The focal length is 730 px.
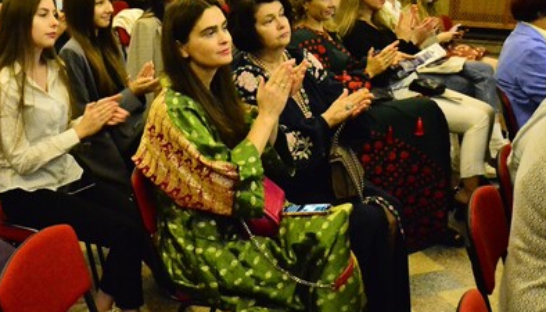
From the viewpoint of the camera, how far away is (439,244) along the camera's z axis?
4162mm

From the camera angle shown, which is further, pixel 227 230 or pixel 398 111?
pixel 398 111

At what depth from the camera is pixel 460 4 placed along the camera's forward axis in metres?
10.1

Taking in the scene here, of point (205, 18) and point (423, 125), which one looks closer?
point (205, 18)

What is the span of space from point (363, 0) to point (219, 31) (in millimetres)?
2165

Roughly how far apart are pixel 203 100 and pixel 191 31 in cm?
25

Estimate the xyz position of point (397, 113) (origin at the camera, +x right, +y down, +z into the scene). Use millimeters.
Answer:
(632, -222, 3874)

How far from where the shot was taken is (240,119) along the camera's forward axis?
2.73 m

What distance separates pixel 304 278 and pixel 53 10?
153cm

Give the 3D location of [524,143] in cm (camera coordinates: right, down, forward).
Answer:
(94, -5, 288)

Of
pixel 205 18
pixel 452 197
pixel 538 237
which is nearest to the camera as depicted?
pixel 538 237

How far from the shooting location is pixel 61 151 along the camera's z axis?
2910 mm

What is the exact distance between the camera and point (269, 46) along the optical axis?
3.17m

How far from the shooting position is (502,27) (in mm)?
9998

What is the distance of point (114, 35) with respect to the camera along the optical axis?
3.91 meters

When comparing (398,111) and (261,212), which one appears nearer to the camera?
(261,212)

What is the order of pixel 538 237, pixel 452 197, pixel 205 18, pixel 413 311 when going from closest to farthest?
1. pixel 538 237
2. pixel 205 18
3. pixel 413 311
4. pixel 452 197

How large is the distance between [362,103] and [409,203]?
0.91 metres

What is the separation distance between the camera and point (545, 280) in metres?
2.20

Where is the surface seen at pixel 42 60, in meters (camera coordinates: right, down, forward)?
(-1.00, -0.41, 3.09)

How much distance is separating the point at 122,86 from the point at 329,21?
1.52m

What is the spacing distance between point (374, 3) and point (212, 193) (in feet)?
8.43

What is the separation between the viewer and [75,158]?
3.30 meters
